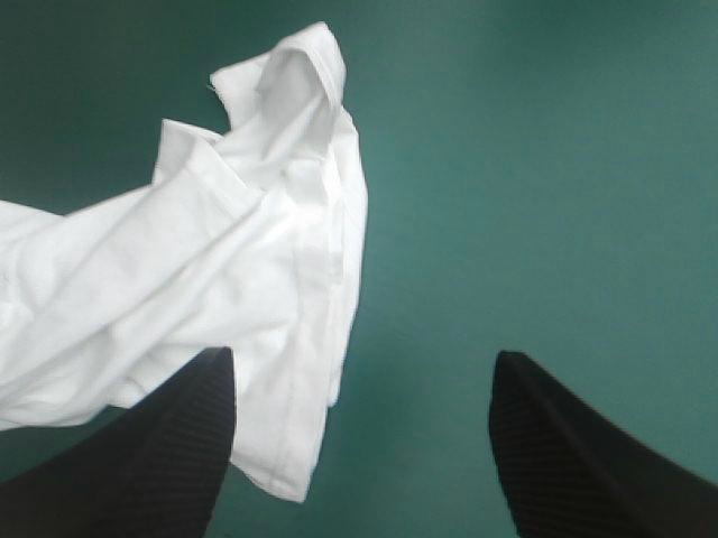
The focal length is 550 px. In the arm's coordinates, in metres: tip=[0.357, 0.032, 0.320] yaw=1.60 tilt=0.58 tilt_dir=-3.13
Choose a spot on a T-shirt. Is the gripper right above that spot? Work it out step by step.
T-shirt: pixel (226, 258)
Where the gripper would land: (354, 373)
Offset right in the picture: about -0.086 m
Offset up in the picture: about 0.073 m
Picture right, in the arm's axes = (cos(yaw), sin(yaw)) = (cos(1.60), sin(1.60)) = (-0.029, 1.000)
Picture up, in the arm's axes = (-sin(yaw), cos(yaw)) = (-1.000, -0.029)
Move = offset right * picture right + offset up * picture up = -0.086 * (-0.029, 1.000) + 0.073 * (-1.000, -0.029) = (-0.071, -0.088) m
Goal = tip + move = (0.357, 0.032) + (-0.071, -0.088) = (0.286, -0.056) m
Length of the move = sqrt((-0.071)^2 + (-0.088)^2) = 0.113 m
Lined up (within 0.02 m)? 0.113 >= 0.02, so no
